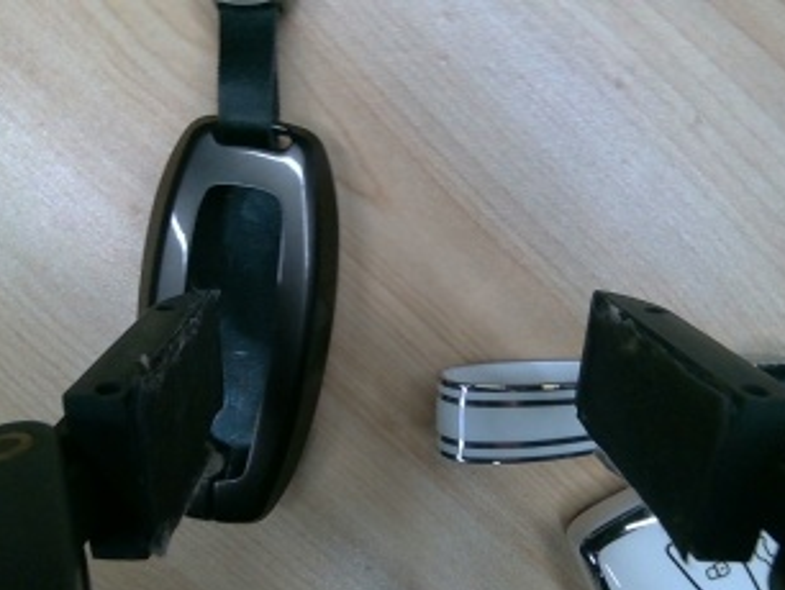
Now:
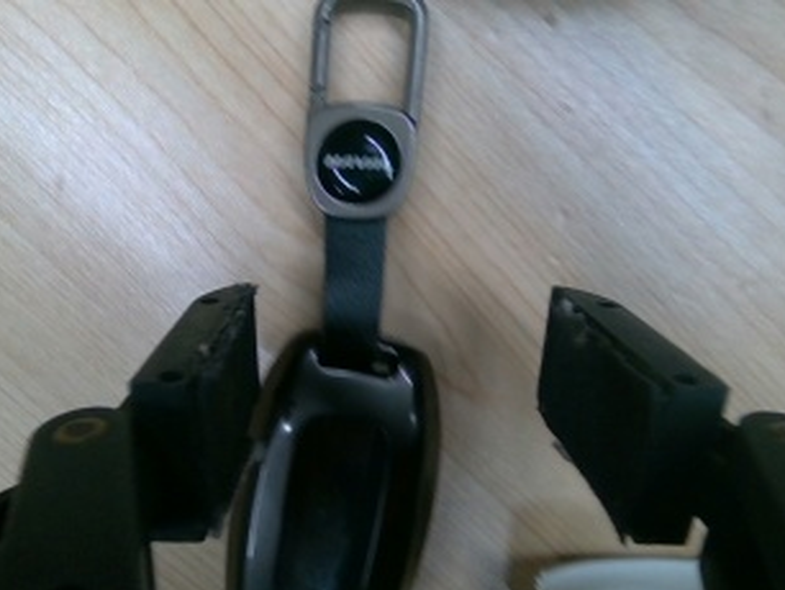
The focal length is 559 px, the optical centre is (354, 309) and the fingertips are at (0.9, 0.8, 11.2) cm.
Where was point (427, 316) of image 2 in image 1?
[325, 120]
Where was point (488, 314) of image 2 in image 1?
[385, 116]
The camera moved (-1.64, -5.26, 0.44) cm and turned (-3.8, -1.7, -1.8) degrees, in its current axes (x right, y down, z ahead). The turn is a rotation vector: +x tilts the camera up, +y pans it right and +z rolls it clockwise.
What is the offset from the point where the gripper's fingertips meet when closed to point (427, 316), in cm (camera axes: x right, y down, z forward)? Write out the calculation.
Same point in image 1: (325, 120)
Lens distortion: small
Corrected for the turn = (325, 120) rotated by (3.8, 1.7, 1.8) degrees = (348, 77)
Shift in y = 77 - 316 = -239 px
Pixels from centre = 77 - 309 = -232 px
Depth = (focal length * move down - pixels from centre * move ahead) / shift = (559 * (-5.26) - (-232) * 0.44) / (-239) = (-2940.34 - (-102.08)) / (-239) = -2838.26 / (-239) = 11.9 cm
Right of the camera = (x - centre x) * depth / focal length = (427 - 354) * 11.9 / 559 = 1.6 cm
Down from the camera = (y - centre y) * depth / focal length = (316 - 309) * 11.9 / 559 = 0.1 cm
Offset = (right, down, depth) - fingertips = (1.6, 0.1, 11.9) - (0.9, 0.8, 11.2) = (0.7, -0.7, 0.7) cm
Between the fingers? maybe
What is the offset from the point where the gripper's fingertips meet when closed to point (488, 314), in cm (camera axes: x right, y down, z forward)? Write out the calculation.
Same point in image 1: (385, 116)
Lens distortion: small
Corrected for the turn = (385, 116) rotated by (3.8, 1.7, 1.8) degrees = (410, 74)
Shift in y = 74 - 314 = -240 px
Pixels from centre = 74 - 309 = -235 px
Depth = (focal length * move down - pixels from centre * move ahead) / shift = (559 * (-5.26) - (-235) * 0.44) / (-240) = (-2940.34 - (-103.4)) / (-240) = -2836.94 / (-240) = 11.8 cm
Right of the camera = (x - centre x) * depth / focal length = (488 - 354) * 11.8 / 559 = 2.8 cm
Down from the camera = (y - centre y) * depth / focal length = (314 - 309) * 11.8 / 559 = 0.1 cm
Offset = (right, down, depth) - fingertips = (2.8, 0.1, 11.8) - (0.9, 0.8, 11.2) = (1.9, -0.7, 0.6) cm
Between the fingers? maybe
